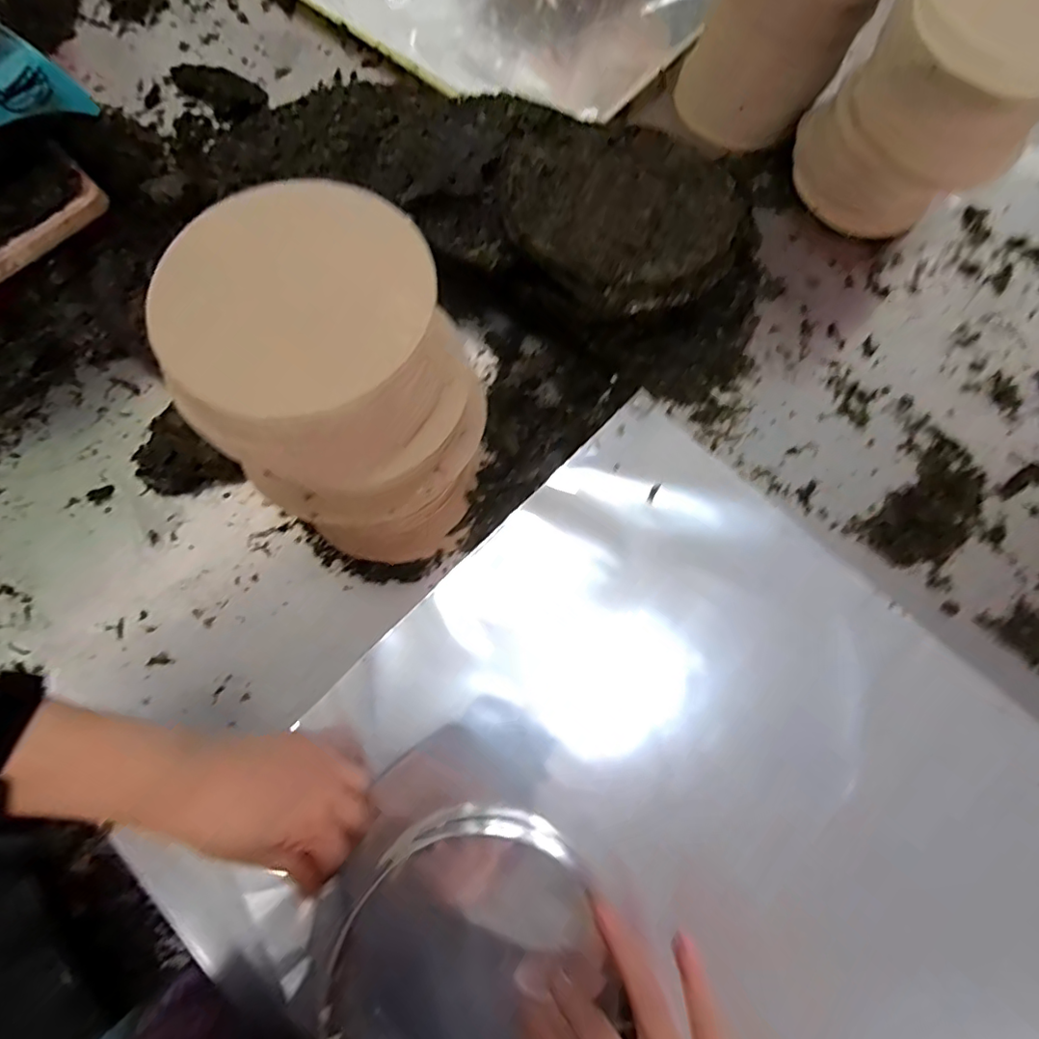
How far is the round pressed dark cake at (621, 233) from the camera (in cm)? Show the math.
Edge pixels: (500, 211), (746, 211)
Actual size ≈ 20.9 cm
Size in the image = 746 − 500 = 246 px
Focal length ≈ 550 px
Depth = focal length × actual size ÷ size in the image = 550 × 20.9 ÷ 246 = 46.7 cm
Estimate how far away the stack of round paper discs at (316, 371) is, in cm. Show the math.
Edge pixels: (338, 182), (338, 550)
Actual size ≈ 24.2 cm
Size in the image = 550 − 182 = 368 px
Depth = focal length × actual size ÷ size in the image = 550 × 24.2 ÷ 368 = 36.2 cm
